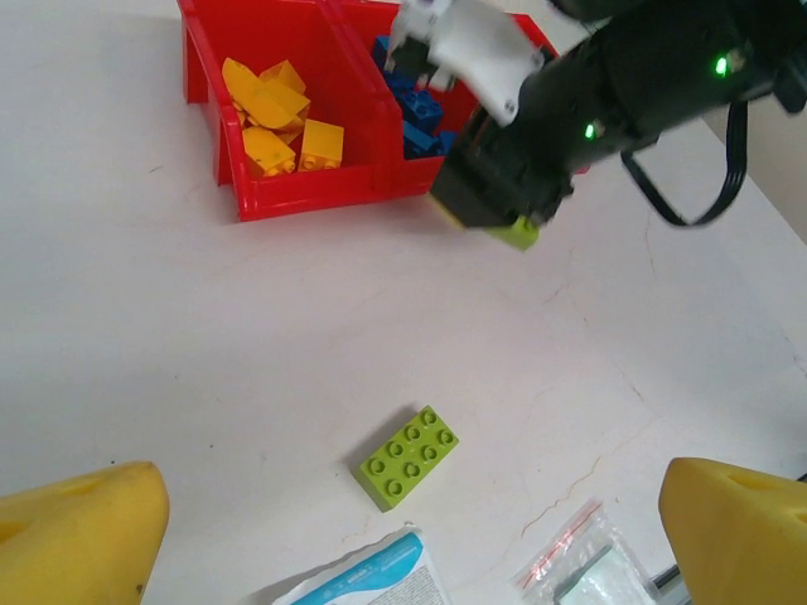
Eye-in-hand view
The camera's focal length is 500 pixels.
Q1. In image coordinates, must the green brick at (401, 463) move up or down to reach the blue lego at (421, 110)? Format: JSON
A1. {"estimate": "up"}

Q2. Determine whether the red tray at (325, 37) lies to the left or right of the gripper fingers in image coordinates. Format: JSON
A2. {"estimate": "left"}

Q3. gripper needs to avoid the blue lego at (421, 110) — move left or right? Format: JSON
A3. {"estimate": "left"}

